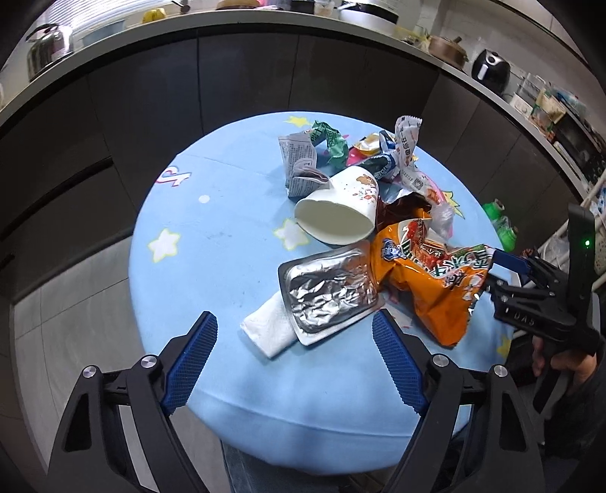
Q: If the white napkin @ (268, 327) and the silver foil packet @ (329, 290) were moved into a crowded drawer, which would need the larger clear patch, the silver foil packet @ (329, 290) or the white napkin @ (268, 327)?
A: The silver foil packet
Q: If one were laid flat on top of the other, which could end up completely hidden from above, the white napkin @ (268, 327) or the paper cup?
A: The white napkin
